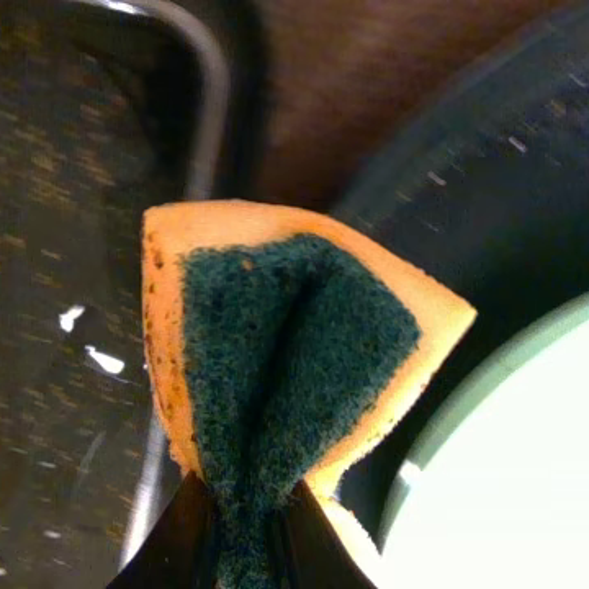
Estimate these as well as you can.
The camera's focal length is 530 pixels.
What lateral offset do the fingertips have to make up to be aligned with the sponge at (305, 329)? 1.1 cm right
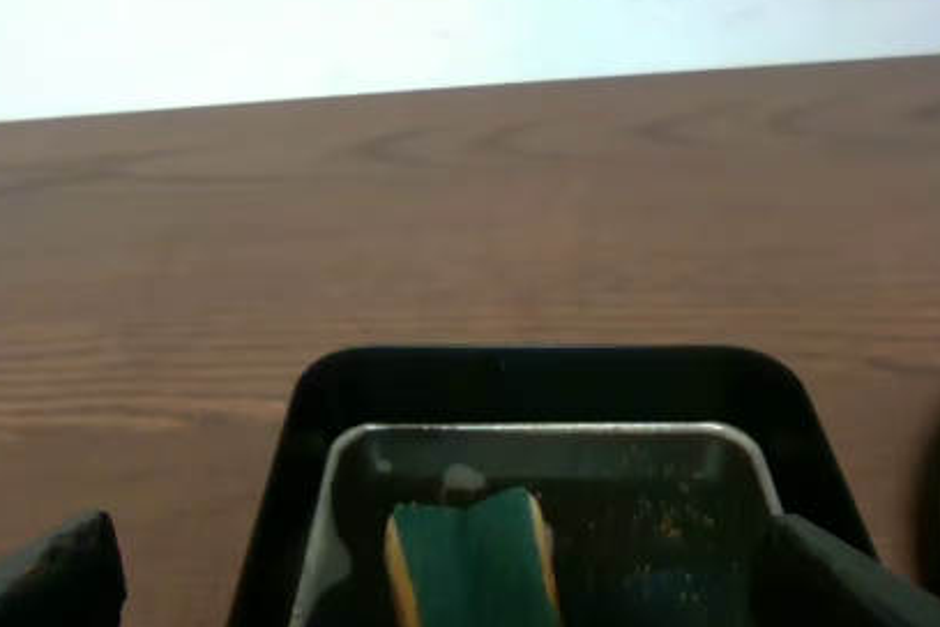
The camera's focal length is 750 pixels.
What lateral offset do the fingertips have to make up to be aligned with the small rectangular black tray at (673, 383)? 9.3 cm right
